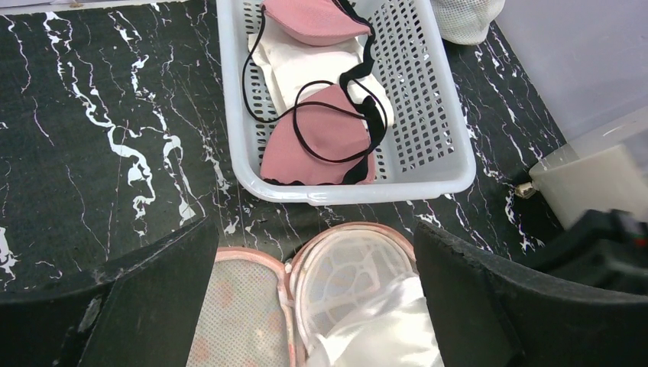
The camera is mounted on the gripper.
how far forward along the gripper's pointing direction is the bag @ (244, 306) relative to the finger tips
0.034 m
Which way, and how far, should the hand shift sideways to be centered on the bag @ (244, 306)?
left: 0.070 m
